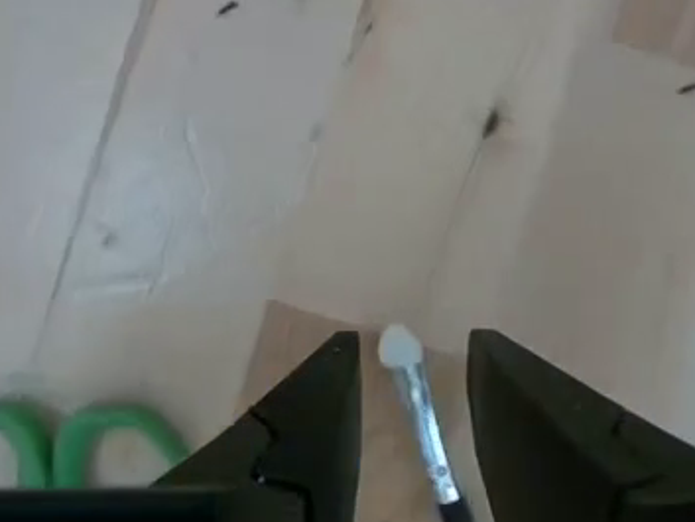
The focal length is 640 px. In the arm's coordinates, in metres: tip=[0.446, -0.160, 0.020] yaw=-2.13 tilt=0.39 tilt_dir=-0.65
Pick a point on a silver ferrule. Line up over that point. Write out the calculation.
Silver ferrule: pixel (410, 375)
Spot straight below the gripper: (407, 345)
Gap right in the picture ≈ 0.001 m
Gap up in the picture ≈ -0.007 m
Picture right, in the arm's axes = (cos(yaw), sin(yaw)) = (cos(-2.13), sin(-2.13)) = (-0.531, -0.848)
Picture up, in the arm's axes = (-sin(yaw), cos(yaw)) = (0.848, -0.531)
Move = gap right · picture right + gap up · picture up = 0.001 · (-0.531, -0.848) + (-0.007) · (0.848, -0.531) = (-0.006, 0.003) m
Goal = tip + move = (0.446, -0.160) + (-0.006, 0.003) = (0.440, -0.157) m
Distance to move = √((-0.006)² + 0.003²) = 0.007 m
Lined up before the move (within 0.02 m)? 0.007 < 0.02, so yes
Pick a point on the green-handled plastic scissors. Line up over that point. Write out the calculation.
Green-handled plastic scissors: pixel (52, 461)
Spot straight below the gripper: (407, 345)
Gap right in the picture ≈ -0.075 m
Gap up in the picture ≈ -0.024 m
Picture right, in the arm's axes = (cos(yaw), sin(yaw)) = (cos(-2.13), sin(-2.13)) = (-0.531, -0.848)
Picture up, in the arm's axes = (-sin(yaw), cos(yaw)) = (0.848, -0.531)
Move = gap right · picture right + gap up · picture up = -0.075 · (-0.531, -0.848) + (-0.024) · (0.848, -0.531) = (0.019, 0.076) m
Goal = tip + move = (0.446, -0.160) + (0.019, 0.076) = (0.465, -0.084) m
Distance to move = √(0.019² + 0.076²) = 0.078 m
Lined up before the move (within 0.02 m)? 0.078 ≥ 0.02, so no
